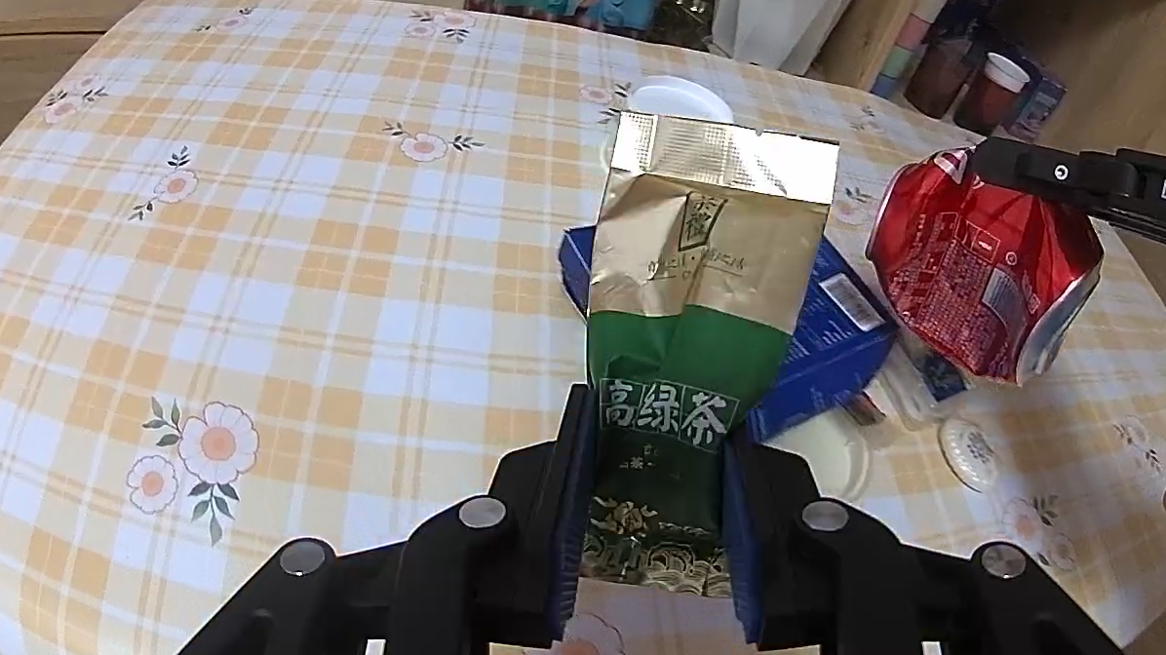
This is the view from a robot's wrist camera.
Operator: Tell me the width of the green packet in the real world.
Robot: 31 mm
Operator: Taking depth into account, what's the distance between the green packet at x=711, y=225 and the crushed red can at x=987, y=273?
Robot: ~184 mm
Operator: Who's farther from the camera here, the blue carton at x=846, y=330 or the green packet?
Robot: The blue carton, I'd say.
